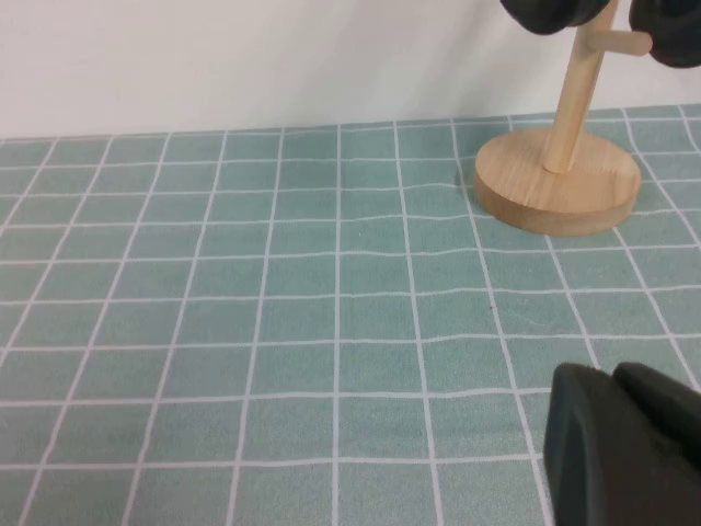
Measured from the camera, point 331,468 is 0.35 m away.
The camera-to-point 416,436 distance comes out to 0.36 m.
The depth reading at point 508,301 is 0.43 m.
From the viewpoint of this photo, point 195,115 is 0.64 m away.
